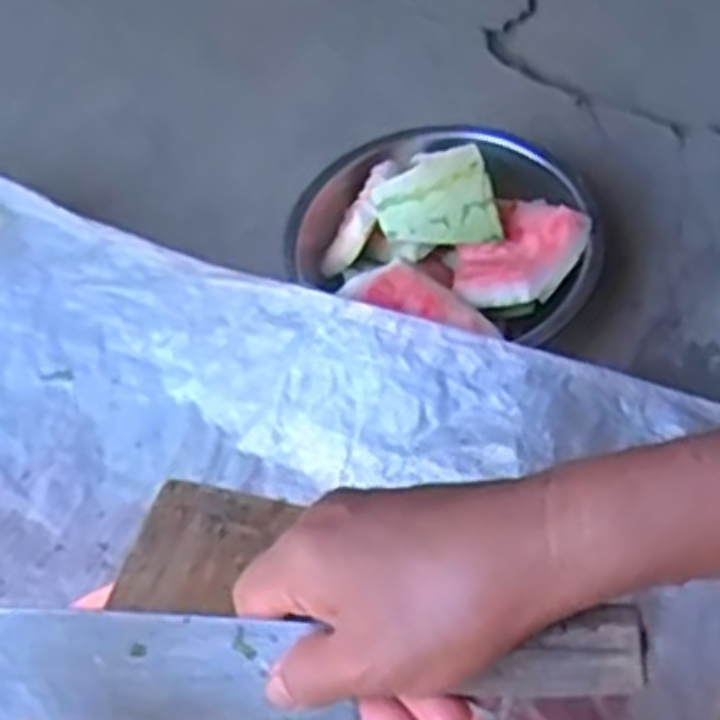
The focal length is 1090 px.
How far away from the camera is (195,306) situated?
93.2cm

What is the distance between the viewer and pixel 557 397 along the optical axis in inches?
31.73

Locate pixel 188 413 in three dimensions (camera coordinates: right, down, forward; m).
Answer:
(-0.142, 0.044, 0.916)

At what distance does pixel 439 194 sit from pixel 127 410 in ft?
1.044

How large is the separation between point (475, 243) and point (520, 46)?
35.6 cm

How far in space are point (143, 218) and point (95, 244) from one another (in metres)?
0.101

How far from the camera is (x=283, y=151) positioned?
109.5 centimetres

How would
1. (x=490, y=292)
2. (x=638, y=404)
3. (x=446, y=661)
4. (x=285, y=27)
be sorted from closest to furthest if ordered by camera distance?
(x=446, y=661)
(x=638, y=404)
(x=490, y=292)
(x=285, y=27)

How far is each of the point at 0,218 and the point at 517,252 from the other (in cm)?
48.5

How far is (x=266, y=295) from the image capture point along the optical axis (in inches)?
35.08

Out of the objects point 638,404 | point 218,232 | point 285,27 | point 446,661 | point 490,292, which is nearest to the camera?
point 446,661

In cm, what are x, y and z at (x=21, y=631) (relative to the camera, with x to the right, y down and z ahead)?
(-12.8, 10.3, 42.7)

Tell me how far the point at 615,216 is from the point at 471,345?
0.260m

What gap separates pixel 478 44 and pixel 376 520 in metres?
0.887

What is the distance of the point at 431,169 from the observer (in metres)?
0.910

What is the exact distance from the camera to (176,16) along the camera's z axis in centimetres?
121.2

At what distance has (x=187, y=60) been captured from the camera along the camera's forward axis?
3.849ft

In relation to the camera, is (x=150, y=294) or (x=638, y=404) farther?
(x=150, y=294)

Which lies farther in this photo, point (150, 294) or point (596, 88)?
point (596, 88)

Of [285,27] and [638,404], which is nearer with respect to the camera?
[638,404]

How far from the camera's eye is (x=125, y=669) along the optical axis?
1.384ft

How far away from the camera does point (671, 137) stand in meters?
1.044

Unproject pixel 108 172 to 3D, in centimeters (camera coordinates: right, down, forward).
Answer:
(-25.5, -19.0, 110.8)
